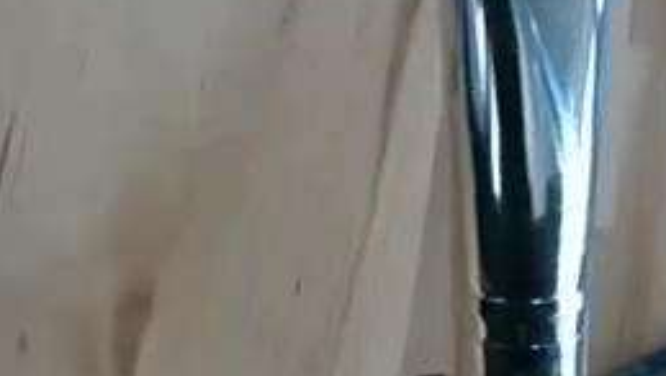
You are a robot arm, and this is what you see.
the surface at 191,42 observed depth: 153mm
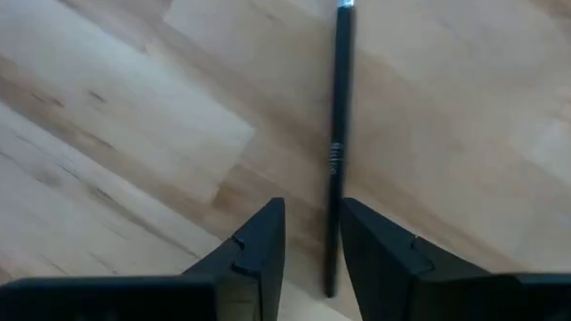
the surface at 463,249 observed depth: 116mm
